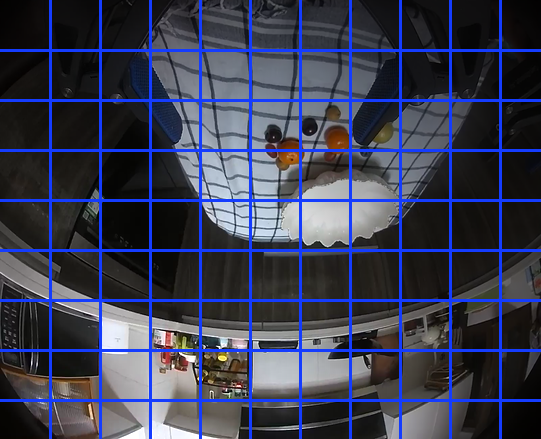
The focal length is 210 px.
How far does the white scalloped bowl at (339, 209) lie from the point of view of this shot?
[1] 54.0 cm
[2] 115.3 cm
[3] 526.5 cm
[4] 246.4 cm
[1] 54.0 cm
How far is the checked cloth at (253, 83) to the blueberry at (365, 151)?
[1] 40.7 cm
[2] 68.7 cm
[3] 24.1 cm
[3] 24.1 cm
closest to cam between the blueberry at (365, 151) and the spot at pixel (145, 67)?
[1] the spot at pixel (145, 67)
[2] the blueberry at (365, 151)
[1] the spot at pixel (145, 67)
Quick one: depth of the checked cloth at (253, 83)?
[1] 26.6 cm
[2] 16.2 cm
[1] 26.6 cm
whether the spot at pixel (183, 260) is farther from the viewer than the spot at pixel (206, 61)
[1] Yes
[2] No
[1] Yes
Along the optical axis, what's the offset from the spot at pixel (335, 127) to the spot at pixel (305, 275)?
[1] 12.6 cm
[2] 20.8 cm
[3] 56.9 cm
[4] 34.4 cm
[3] 56.9 cm
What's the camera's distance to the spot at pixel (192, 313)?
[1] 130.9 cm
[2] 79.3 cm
[2] 79.3 cm
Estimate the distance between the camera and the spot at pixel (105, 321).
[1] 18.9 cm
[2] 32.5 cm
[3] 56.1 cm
[3] 56.1 cm
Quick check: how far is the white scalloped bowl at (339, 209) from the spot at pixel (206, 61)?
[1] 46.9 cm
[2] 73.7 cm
[1] 46.9 cm
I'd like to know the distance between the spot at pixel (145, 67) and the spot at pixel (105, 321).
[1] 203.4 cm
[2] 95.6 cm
[2] 95.6 cm
